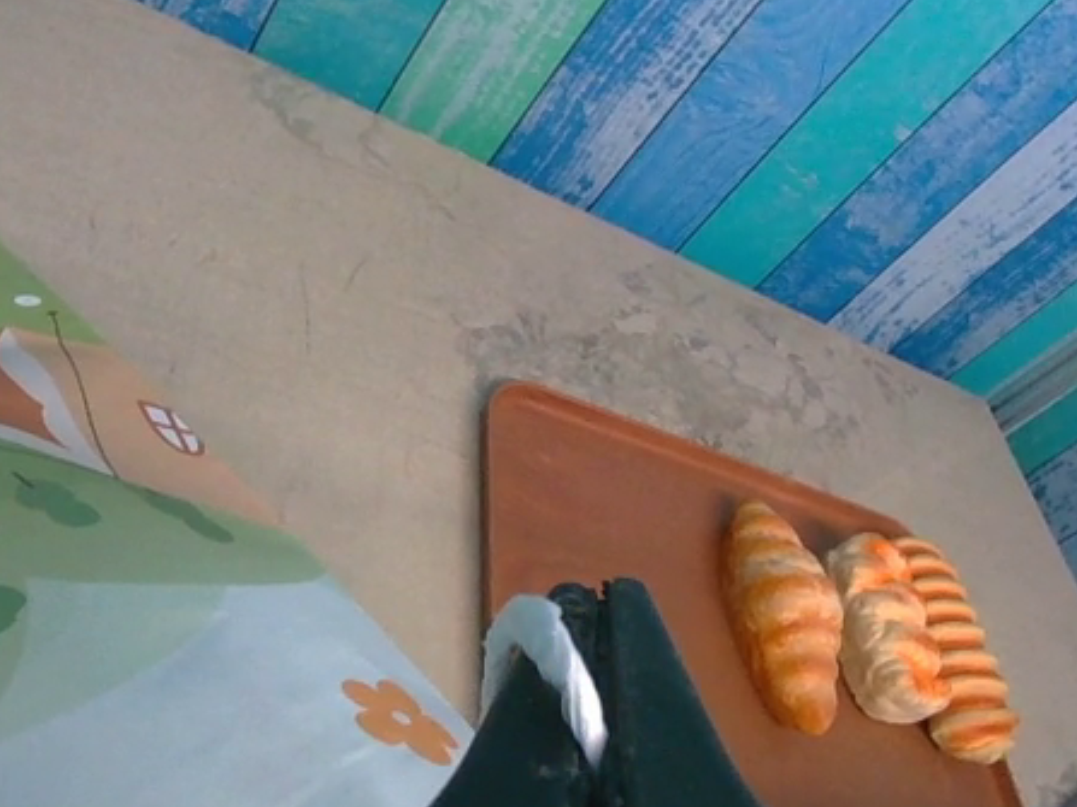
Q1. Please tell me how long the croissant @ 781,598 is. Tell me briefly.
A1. At its longest, the croissant @ 781,598 measures roughly 5in.

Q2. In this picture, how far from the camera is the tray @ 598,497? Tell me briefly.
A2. The distance from the camera to the tray @ 598,497 is 21in.

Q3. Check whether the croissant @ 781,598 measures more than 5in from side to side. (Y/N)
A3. N

